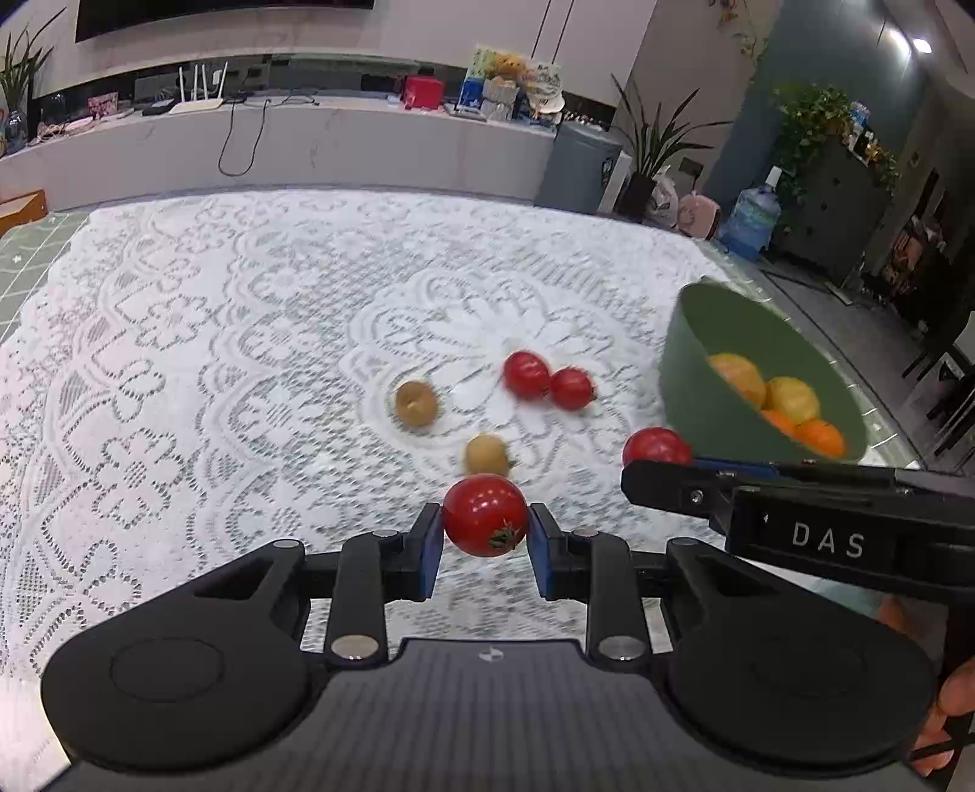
From the camera's viewpoint, the closer of the green plastic bowl and the small round brown fruit at (414, 397) is the small round brown fruit.
From the image, the width of the small round brown fruit at (414, 397) is estimated at 25 millimetres.
The distance from the green plastic bowl at (712, 320) to the small round brown fruit at (414, 397) is 278 millimetres.
